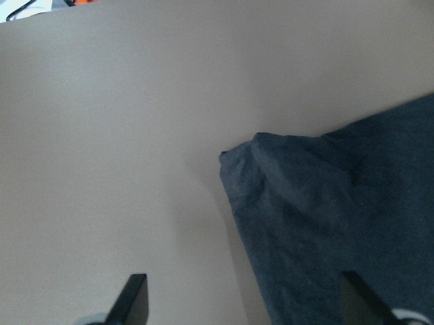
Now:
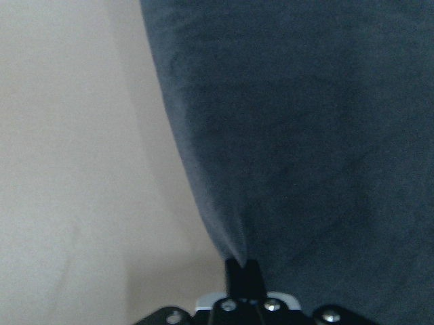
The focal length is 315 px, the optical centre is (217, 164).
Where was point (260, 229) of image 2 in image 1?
out of view
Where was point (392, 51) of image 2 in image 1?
out of view
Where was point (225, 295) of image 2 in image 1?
out of view
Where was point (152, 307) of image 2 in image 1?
out of view
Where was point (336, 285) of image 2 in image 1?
out of view
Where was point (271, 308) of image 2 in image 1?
out of view
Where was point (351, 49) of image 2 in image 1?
out of view
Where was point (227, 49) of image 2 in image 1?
out of view
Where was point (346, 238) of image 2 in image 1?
out of view
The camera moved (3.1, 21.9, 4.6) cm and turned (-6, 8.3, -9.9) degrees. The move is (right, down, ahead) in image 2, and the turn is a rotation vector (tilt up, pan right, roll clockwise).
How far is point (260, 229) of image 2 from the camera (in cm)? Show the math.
Match in image 1: out of view, so can't triangulate
Depth ~ 16.4 cm
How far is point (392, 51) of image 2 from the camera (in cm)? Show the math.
Match in image 1: out of view, so can't triangulate
Depth ~ 21.8 cm
